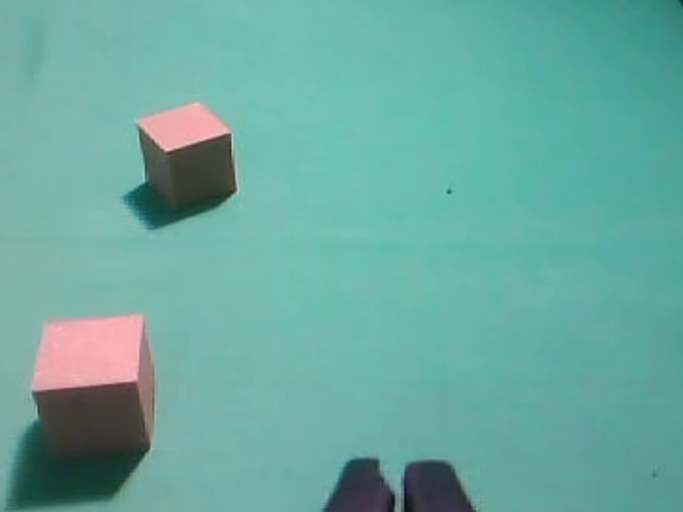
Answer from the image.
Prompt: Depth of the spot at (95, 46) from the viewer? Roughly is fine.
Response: 0.53 metres

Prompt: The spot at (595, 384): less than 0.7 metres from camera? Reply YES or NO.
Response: YES

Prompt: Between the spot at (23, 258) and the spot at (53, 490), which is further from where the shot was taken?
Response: the spot at (23, 258)

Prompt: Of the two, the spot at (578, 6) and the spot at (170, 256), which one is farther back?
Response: the spot at (578, 6)

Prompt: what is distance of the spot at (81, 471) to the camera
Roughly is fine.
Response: 0.29 metres

